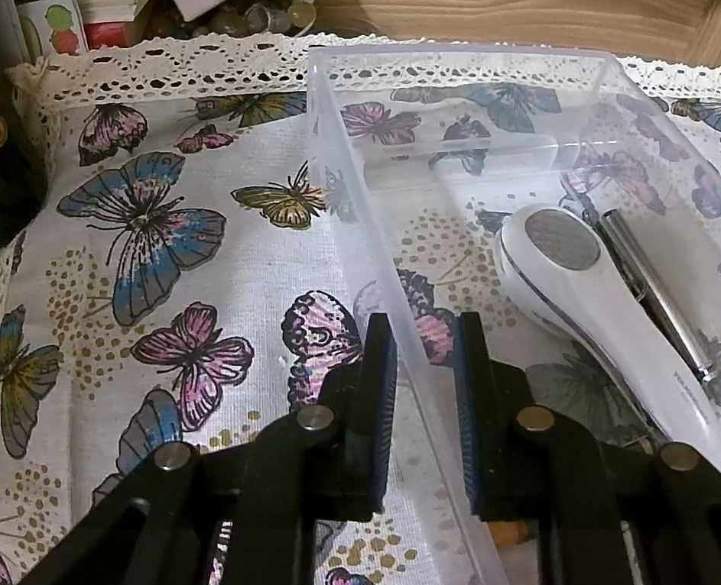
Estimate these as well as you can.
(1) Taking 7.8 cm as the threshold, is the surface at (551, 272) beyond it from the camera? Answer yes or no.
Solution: yes
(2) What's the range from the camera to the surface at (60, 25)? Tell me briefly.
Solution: 17.8 cm, roughly.
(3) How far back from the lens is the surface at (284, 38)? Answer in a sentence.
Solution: The camera is 22.7 cm from the surface at (284, 38).
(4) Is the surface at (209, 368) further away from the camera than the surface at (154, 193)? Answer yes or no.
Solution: no
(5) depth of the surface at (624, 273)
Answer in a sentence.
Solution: I'd estimate 20.1 cm.
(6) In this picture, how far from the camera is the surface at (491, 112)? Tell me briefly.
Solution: About 21.5 cm from the camera.
